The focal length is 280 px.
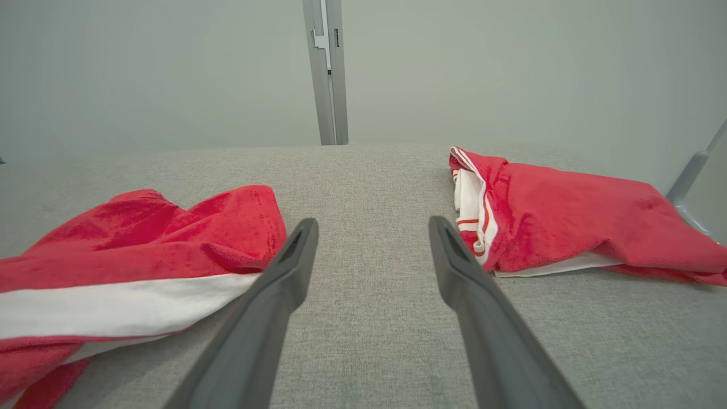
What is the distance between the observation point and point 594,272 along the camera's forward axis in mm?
217

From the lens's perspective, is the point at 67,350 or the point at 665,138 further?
the point at 665,138

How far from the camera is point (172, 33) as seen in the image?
601 millimetres

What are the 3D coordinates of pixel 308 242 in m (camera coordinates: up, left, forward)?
(-0.013, 0.018, 0.096)

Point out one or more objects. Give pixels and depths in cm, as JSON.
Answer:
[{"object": "garment", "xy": [130, 261], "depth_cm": 17.3}]

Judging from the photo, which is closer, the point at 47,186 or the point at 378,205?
the point at 378,205

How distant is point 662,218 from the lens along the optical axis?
24.3cm

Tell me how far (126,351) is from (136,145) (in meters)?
0.793

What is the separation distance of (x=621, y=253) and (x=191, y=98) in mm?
836

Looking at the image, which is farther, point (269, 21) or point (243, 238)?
point (269, 21)

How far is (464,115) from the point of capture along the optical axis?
0.693 meters

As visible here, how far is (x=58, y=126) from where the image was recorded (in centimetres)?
73.1

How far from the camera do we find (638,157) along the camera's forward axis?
71.2 cm

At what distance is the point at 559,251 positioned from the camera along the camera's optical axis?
201 millimetres

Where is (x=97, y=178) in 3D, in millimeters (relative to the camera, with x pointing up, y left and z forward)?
(35, 358, 367)

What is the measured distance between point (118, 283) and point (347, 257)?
15.2cm

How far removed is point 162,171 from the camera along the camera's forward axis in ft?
1.207

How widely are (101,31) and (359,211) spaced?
2.529 ft
